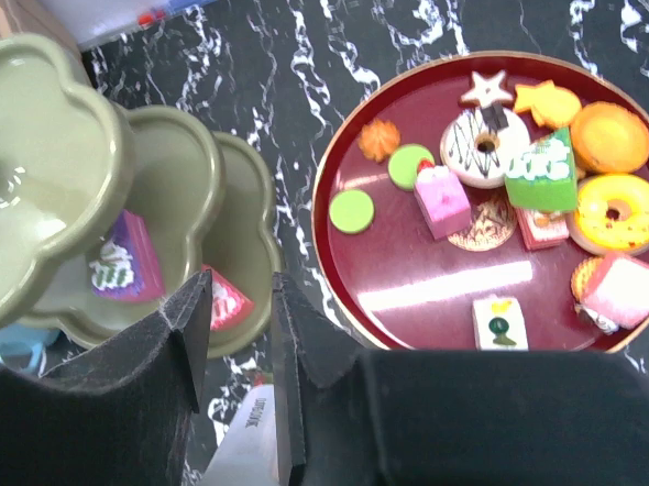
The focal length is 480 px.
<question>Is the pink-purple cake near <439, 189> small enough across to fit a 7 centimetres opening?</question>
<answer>yes</answer>
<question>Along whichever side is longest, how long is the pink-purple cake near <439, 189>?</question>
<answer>around 6.1 centimetres</answer>
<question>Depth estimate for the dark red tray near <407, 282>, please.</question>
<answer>around 44.7 centimetres</answer>
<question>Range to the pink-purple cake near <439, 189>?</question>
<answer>around 39.9 centimetres</answer>
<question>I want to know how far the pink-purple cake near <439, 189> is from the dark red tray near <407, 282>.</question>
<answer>around 9.7 centimetres</answer>
